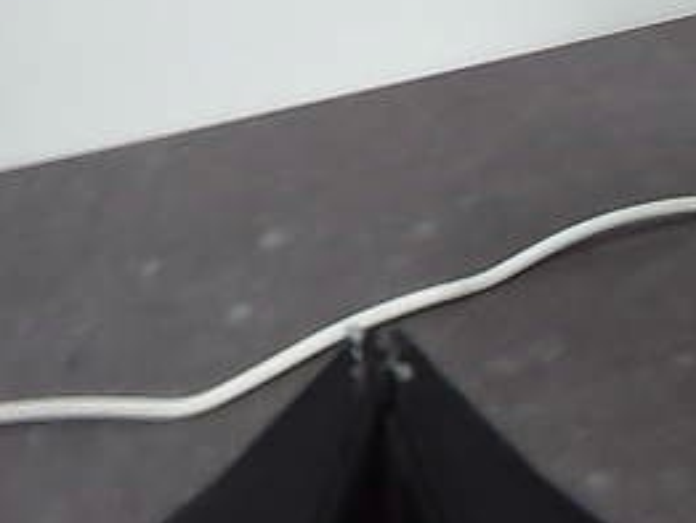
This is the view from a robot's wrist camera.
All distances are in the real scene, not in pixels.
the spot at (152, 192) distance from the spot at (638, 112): 28.3 centimetres
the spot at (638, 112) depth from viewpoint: 66.0 centimetres
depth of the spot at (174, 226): 65.7 centimetres
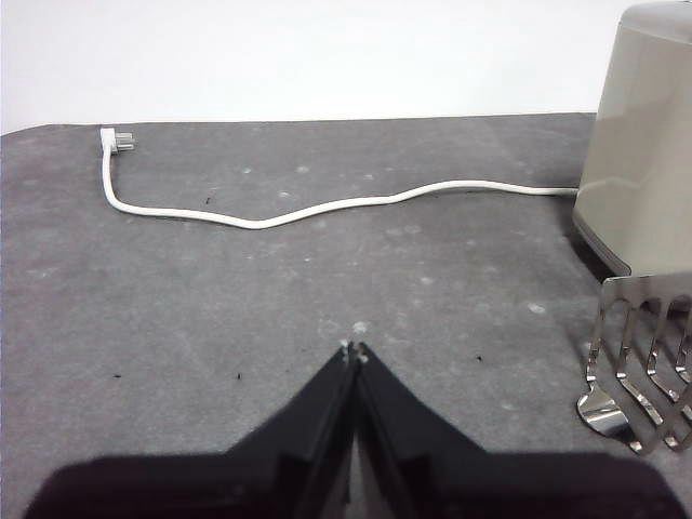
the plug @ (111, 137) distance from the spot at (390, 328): 46.3 centimetres
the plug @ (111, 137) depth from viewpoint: 59.9 centimetres
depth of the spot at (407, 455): 7.6 centimetres
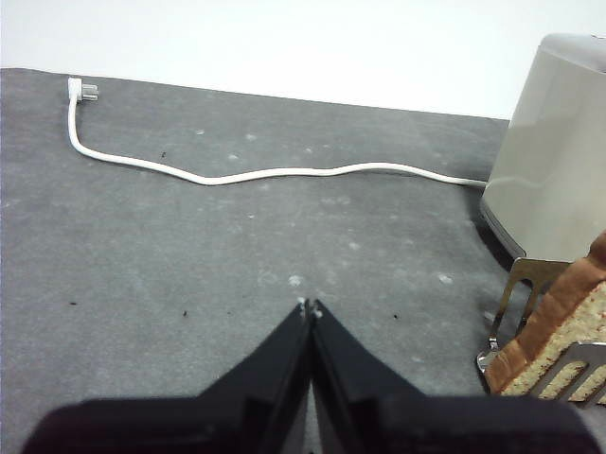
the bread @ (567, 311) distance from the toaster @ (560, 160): 15.8 centimetres
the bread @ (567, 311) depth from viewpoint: 19.8 centimetres
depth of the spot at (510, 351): 23.5 centimetres
